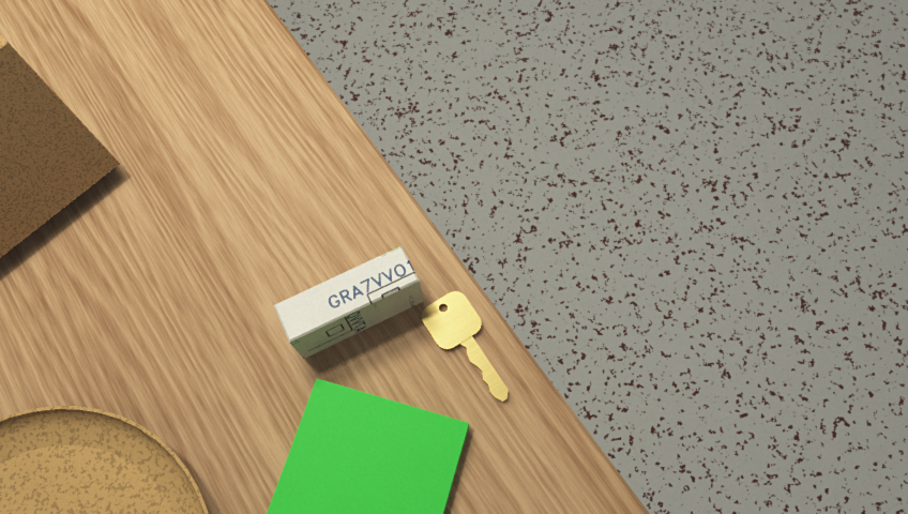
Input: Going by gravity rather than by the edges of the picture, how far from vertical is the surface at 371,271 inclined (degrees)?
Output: 90°.
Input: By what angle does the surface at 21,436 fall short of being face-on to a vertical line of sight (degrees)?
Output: 24°.
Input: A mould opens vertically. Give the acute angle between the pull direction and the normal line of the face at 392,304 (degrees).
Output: 90°.
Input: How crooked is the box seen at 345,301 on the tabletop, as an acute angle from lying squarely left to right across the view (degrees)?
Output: 26°.
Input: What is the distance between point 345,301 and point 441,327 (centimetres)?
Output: 5 cm.
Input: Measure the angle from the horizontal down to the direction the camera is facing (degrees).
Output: 68°.
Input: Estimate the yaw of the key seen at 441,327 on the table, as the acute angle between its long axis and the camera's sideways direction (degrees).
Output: 57°.
